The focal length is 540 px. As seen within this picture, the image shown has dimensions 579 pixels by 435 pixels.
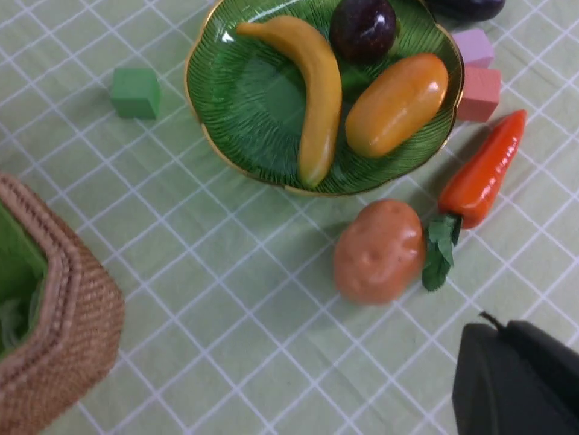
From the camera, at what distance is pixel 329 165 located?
17.63 inches

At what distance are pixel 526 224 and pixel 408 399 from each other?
0.20 m

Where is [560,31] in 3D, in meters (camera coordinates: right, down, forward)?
(0.288, -0.198, 0.586)

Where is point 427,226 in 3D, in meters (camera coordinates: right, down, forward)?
(0.119, 0.008, 0.470)

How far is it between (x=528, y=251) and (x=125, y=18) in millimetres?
459

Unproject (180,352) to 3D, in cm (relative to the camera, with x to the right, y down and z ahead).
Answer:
(-8.8, 10.9, 43.9)

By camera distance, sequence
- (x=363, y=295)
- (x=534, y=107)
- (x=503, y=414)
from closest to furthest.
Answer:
(x=503, y=414) → (x=363, y=295) → (x=534, y=107)

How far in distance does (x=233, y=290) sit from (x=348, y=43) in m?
0.23

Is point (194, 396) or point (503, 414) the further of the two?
point (194, 396)

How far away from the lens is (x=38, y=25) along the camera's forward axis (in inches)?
22.27

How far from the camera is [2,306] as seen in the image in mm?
428

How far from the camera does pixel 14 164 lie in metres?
0.50

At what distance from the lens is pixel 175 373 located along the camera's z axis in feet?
1.42

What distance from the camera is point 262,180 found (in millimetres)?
468

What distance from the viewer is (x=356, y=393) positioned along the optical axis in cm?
43.3

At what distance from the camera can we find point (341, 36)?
480mm

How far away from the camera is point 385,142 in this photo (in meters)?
0.44

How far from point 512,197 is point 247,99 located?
0.862ft

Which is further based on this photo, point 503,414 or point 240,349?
point 240,349

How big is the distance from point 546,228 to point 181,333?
1.105ft

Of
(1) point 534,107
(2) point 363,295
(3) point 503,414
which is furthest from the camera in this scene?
(1) point 534,107

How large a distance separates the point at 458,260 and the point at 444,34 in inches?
7.72
